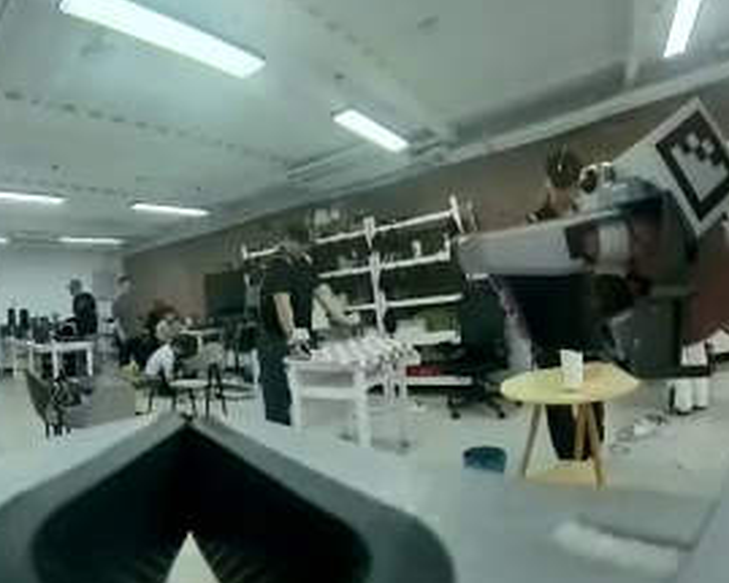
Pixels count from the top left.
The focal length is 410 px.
The camera is separated from point [288, 147] by 4.47 m.
Seen from the camera, point [44, 155] lies at a depth of 3.08 m.
Between point [288, 147] and point [44, 155], the distance is 2.76 m.
